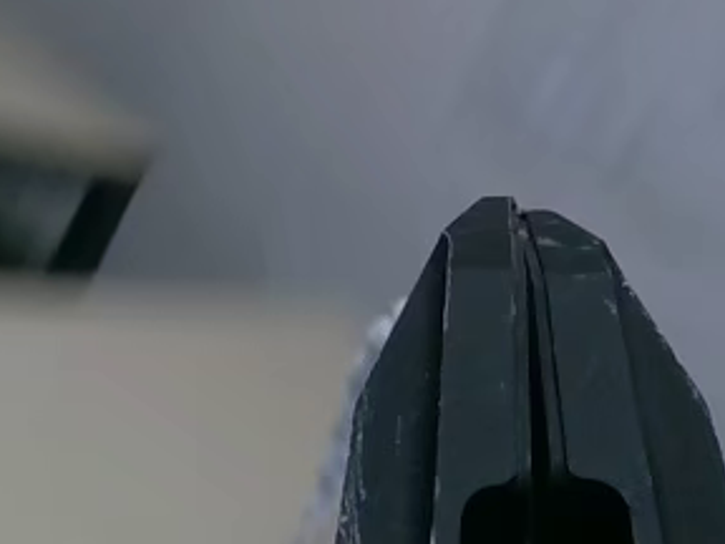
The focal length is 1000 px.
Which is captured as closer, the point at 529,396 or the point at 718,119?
the point at 529,396

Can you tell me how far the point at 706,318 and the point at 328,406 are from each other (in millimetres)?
572

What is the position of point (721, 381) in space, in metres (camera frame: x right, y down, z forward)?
(0.468, 0.142, 1.292)

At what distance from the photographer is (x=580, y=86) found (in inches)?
56.09

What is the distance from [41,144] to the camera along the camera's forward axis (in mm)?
1373

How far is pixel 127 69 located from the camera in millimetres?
1970

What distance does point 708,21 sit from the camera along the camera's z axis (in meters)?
1.320

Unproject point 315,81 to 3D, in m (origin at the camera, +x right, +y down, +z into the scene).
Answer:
(-0.080, -0.332, 1.710)

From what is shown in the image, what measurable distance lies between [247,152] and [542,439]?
173.0 centimetres

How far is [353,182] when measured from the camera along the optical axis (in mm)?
1656

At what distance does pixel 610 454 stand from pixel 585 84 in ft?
4.603

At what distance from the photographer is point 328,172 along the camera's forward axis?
1686mm

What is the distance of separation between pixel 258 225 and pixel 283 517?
3.390 feet

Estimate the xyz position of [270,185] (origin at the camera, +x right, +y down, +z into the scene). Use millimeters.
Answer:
(-161, -155, 1758)

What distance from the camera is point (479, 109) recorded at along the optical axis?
1522 millimetres

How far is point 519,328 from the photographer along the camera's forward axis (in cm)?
9.8

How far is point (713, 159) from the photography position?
1.308m

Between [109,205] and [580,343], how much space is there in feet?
4.818

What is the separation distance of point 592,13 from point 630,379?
142.0 cm
